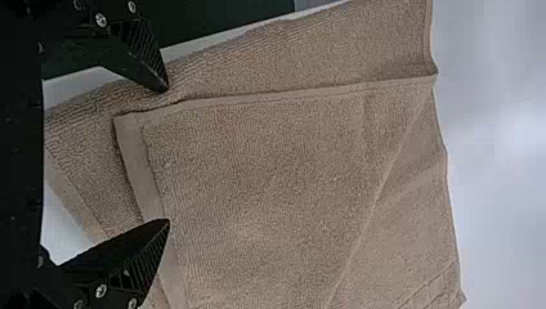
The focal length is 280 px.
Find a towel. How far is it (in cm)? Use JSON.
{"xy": [271, 186], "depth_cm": 23.9}
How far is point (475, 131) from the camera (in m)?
0.356
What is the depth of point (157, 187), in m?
0.200
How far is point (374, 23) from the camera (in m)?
0.260
